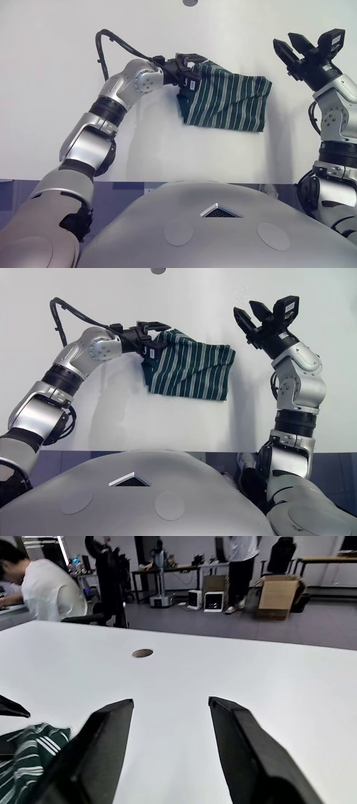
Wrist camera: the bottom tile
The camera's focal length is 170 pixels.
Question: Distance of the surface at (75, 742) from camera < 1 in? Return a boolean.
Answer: False

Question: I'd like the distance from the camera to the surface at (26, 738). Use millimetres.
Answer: Approx. 219 mm

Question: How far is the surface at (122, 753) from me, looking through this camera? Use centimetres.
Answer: Approx. 8.6 cm

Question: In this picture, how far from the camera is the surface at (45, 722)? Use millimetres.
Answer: Approx. 246 mm

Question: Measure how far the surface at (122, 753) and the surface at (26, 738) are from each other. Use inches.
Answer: Approx. 8.6 in

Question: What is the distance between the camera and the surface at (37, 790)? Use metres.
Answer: Approx. 0.045 m

